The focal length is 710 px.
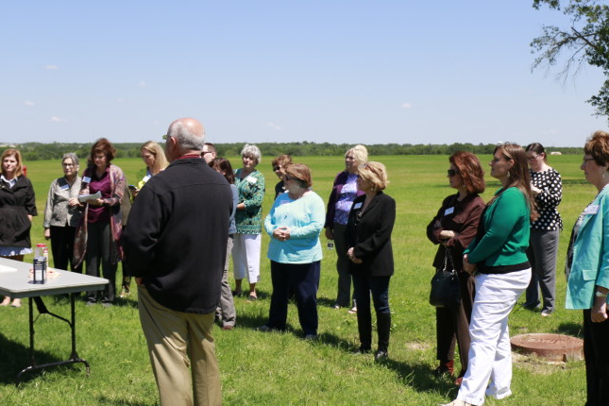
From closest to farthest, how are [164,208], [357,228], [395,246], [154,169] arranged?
1. [164,208]
2. [357,228]
3. [154,169]
4. [395,246]

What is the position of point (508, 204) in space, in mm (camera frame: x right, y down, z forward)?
(1515, 6, 5434)

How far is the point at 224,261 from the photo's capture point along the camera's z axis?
4.95 meters

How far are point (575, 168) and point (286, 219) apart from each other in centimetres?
5462

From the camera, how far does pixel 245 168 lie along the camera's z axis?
10109 millimetres

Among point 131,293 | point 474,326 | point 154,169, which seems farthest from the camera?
point 131,293

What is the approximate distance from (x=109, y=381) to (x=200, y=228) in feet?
8.13

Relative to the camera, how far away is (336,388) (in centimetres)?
629

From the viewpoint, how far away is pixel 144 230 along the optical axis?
437 centimetres

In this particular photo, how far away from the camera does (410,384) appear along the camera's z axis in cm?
649

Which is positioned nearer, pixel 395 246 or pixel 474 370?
pixel 474 370

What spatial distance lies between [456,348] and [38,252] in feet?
14.9

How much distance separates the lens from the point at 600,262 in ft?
16.4

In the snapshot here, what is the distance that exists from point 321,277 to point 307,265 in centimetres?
441

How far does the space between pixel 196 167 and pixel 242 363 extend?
290cm

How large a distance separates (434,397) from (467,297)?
0.90 metres

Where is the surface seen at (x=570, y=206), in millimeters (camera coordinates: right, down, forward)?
(9388, 89, 25967)

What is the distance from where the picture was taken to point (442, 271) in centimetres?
632

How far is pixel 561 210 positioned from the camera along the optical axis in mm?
24293

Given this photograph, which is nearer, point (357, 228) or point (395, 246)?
point (357, 228)

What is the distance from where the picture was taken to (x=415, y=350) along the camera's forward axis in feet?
25.4

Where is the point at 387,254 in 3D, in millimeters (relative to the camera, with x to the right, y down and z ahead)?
(788, 490, 6900)
